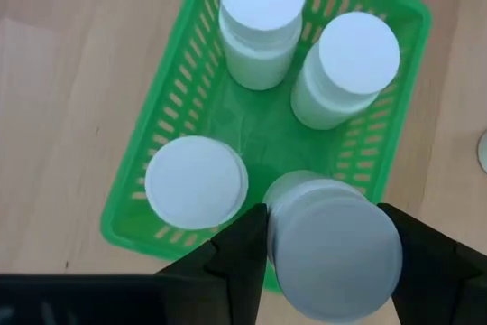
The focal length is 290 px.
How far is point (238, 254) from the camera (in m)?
0.07
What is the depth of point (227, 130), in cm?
18.4
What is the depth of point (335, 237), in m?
0.08
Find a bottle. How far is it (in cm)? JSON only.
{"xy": [260, 23], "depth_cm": 11.8}
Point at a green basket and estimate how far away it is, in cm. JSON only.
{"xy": [197, 104], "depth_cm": 16.6}
